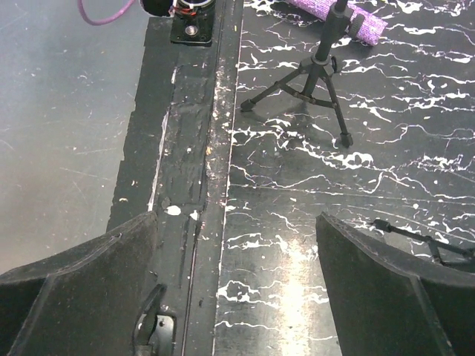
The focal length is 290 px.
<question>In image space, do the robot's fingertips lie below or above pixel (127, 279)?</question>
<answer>above</answer>
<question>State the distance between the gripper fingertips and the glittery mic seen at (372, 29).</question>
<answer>about 44.9 centimetres</answer>
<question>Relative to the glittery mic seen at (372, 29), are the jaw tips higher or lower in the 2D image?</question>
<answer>lower</answer>
